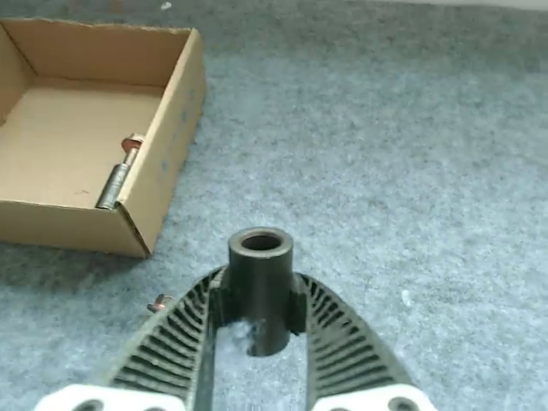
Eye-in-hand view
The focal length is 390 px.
Looking through the camera, the box located at (x=167, y=145) is about 0.233 metres away.
Depth-wise, of the spot at pixel (x=391, y=73) and the spot at pixel (x=128, y=232), the nearer is the spot at pixel (x=128, y=232).
From the lens, the spot at pixel (x=275, y=214) is about 0.246 metres away.
Going straight from the spot at pixel (x=391, y=73) to the box located at (x=167, y=145) covers 0.198 metres.
The extra depth of the spot at pixel (x=438, y=102) over the spot at pixel (x=12, y=207) is 0.107 metres.
From the viewpoint of this photo, the spot at pixel (x=456, y=349) is 0.199 metres away.
